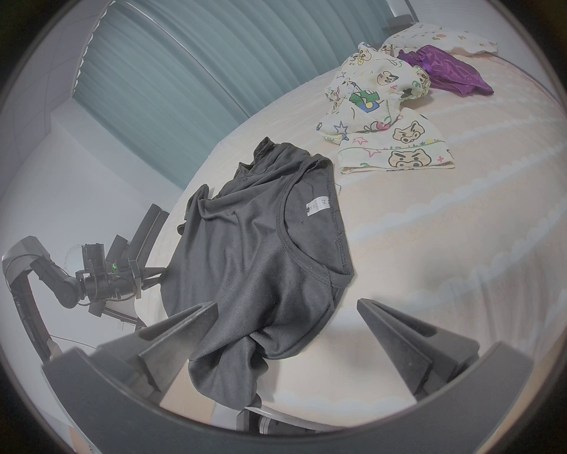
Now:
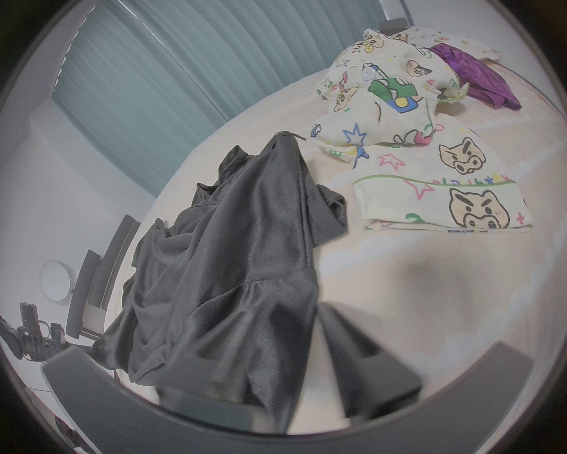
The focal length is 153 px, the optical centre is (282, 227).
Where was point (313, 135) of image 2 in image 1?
[317, 129]
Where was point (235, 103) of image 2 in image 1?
[256, 99]
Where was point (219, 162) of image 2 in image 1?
[253, 149]
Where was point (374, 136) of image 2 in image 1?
[352, 128]
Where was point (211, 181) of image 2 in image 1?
[248, 161]
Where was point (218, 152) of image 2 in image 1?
[247, 143]
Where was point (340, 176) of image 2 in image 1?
[332, 152]
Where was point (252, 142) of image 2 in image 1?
[276, 135]
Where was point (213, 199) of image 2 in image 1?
[251, 172]
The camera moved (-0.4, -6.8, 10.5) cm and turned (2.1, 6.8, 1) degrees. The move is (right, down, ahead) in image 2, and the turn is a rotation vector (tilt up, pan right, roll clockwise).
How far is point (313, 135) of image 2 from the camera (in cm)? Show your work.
Same point in image 1: (317, 129)
Lens distortion: too large to triangulate
Depth by eye ≈ 15.1 cm
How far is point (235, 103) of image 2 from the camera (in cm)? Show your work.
Same point in image 1: (256, 99)
Lens distortion: too large to triangulate
Depth by eye ≈ 109.1 cm
